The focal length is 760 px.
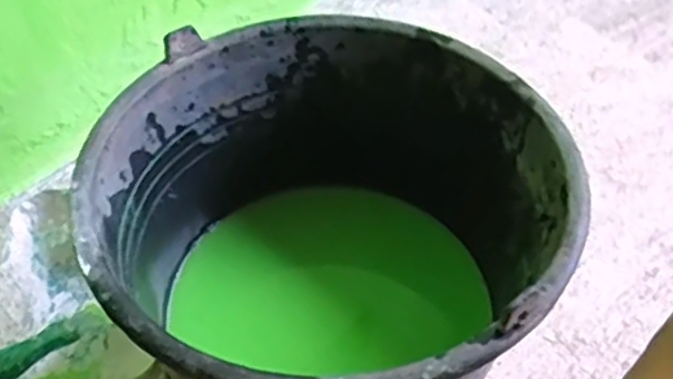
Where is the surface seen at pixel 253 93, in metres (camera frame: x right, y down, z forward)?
(-0.067, -0.076, 0.612)

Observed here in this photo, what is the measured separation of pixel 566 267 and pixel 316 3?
0.710 meters

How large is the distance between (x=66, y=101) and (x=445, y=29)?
51.6 cm

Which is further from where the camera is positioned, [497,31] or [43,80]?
[497,31]

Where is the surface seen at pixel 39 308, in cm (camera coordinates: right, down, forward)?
(-27.4, 11.0, 69.3)

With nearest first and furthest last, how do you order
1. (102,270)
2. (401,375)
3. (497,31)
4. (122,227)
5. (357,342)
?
(401,375)
(102,270)
(122,227)
(357,342)
(497,31)

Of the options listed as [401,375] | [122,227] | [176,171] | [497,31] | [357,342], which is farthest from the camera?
[497,31]

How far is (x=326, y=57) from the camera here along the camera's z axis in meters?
0.604

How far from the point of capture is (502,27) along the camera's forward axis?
1028 mm

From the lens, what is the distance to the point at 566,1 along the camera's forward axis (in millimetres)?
1075

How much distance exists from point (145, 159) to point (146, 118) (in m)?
0.031

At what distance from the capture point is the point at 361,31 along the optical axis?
59.1 cm

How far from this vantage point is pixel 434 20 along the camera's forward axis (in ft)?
3.493

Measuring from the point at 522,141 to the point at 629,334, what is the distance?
0.262 metres

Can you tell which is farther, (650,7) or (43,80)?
(650,7)

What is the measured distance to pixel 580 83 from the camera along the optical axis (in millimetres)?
946

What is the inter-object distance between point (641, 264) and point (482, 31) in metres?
0.415

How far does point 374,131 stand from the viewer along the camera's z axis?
0.635 m

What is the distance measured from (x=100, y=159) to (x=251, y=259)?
214 mm

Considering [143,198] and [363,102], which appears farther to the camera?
[363,102]

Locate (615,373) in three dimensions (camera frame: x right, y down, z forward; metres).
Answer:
(0.244, 0.161, 0.664)

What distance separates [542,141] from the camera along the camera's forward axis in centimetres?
51.4

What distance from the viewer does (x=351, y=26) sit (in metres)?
0.590
